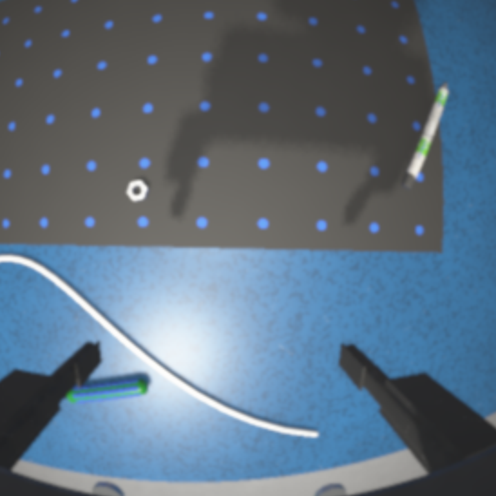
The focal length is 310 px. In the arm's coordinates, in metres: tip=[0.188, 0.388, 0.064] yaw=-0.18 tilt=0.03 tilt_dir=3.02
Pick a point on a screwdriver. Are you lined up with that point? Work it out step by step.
Screwdriver: at (109, 391)
Going straight down, the gripper lands at: (224, 298)
Error right in the image ≈ -0.091 m
Error up in the image ≈ -0.079 m
Image right, in the arm's axes = (cos(yaw), sin(yaw)) = (cos(-0.18), sin(-0.18)) = (0.984, -0.179)
Image up, in the arm's axes = (-sin(yaw), cos(yaw)) = (0.179, 0.984)
Move = error right × image right + error up × image up = -0.091 × (0.984, -0.179) + (-0.079) × (0.179, 0.984) = (-0.104, -0.061) m
Goal = tip + move = (0.188, 0.388) + (-0.104, -0.061) = (0.084, 0.327) m
Length of the move = √((-0.104)² + (-0.061)²) = 0.121 m
Lined up (within 0.02 m)? 0.121 ≥ 0.02, so no
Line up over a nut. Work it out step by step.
Nut: at (143, 192)
Going straight down, the gripper lands at: (224, 298)
Error right in the image ≈ -0.058 m
Error up in the image ≈ 0.076 m
Image right, in the arm's axes = (cos(yaw), sin(yaw)) = (cos(-0.18), sin(-0.18)) = (0.984, -0.179)
Image up, in the arm's axes = (-sin(yaw), cos(yaw)) = (0.179, 0.984)
Move = error right × image right + error up × image up = -0.058 × (0.984, -0.179) + 0.076 × (0.179, 0.984) = (-0.043, 0.085) m
Goal = tip + move = (0.188, 0.388) + (-0.043, 0.085) = (0.145, 0.473) m
Length of the move = √((-0.043)² + 0.085²) = 0.095 m
Lined up to begin with (within 0.02 m)? 0.095 ≥ 0.02, so no
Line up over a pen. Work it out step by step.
Pen: at (424, 140)
Going straight down, the gripper lands at: (224, 298)
Error right in the image ≈ 0.159 m
Error up in the image ≈ 0.126 m
Image right, in the arm's axes = (cos(yaw), sin(yaw)) = (cos(-0.18), sin(-0.18)) = (0.984, -0.179)
Image up, in the arm's axes = (-sin(yaw), cos(yaw)) = (0.179, 0.984)
Move = error right × image right + error up × image up = 0.159 × (0.984, -0.179) + 0.126 × (0.179, 0.984) = (0.179, 0.096) m
Goal = tip + move = (0.188, 0.388) + (0.179, 0.096) = (0.367, 0.484) m
Length of the move = √(0.179² + 0.096²) = 0.203 m
Lined up to begin with (within 0.02 m)? 0.203 ≥ 0.02, so no
